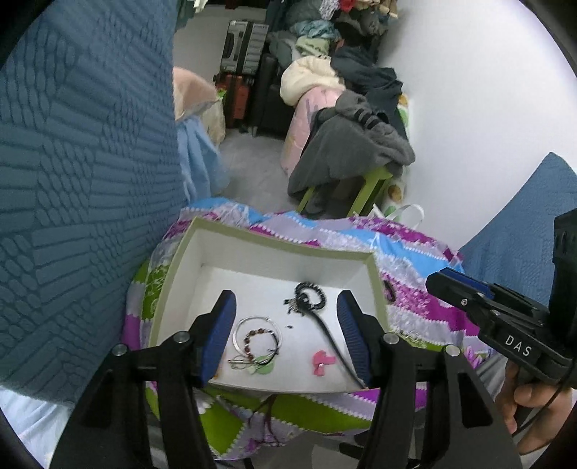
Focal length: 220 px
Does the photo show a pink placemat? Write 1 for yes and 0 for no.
0
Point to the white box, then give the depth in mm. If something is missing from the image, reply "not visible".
(173, 274), 215 millimetres
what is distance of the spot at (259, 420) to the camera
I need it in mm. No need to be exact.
208
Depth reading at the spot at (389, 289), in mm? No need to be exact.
388
